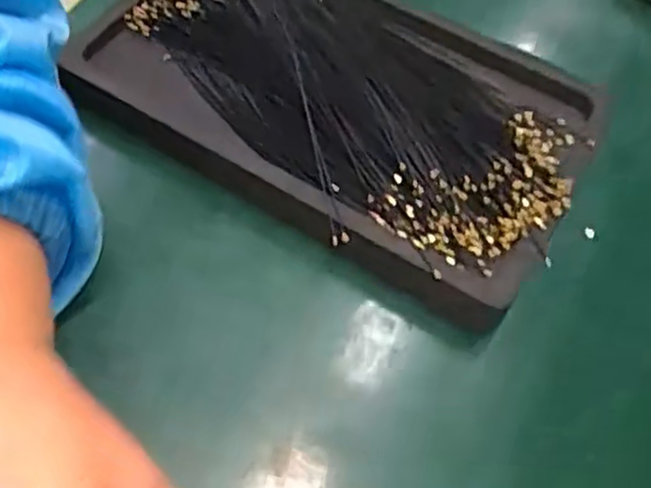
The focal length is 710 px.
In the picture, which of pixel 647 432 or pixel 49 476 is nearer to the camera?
pixel 49 476

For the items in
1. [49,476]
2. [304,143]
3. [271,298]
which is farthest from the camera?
[304,143]

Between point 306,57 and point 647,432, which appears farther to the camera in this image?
point 306,57

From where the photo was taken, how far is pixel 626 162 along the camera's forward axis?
15.81 inches

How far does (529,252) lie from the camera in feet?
1.06

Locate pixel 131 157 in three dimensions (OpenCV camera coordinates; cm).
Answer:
(-9.2, -4.1, 32.9)

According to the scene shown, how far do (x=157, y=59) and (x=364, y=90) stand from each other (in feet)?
0.35

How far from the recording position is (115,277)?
0.30 metres

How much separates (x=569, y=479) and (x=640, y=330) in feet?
0.26

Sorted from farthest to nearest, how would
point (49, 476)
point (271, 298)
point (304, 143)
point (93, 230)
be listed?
point (304, 143) > point (271, 298) > point (93, 230) > point (49, 476)

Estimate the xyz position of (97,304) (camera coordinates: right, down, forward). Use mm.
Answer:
(-99, 26, 296)

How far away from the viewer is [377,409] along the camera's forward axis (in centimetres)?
28.7

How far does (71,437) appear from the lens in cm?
19.6

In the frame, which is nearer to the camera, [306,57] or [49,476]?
[49,476]

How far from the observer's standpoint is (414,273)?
311 millimetres

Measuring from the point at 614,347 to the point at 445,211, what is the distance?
0.297ft

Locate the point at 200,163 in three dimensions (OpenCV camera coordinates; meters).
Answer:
(-0.059, -0.038, 0.332)

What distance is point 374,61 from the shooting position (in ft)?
1.25

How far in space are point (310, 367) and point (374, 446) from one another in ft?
0.13

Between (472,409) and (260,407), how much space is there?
8.4cm

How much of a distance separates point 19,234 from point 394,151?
18.6 cm

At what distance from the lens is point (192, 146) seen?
33.2 centimetres

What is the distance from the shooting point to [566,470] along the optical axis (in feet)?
0.95
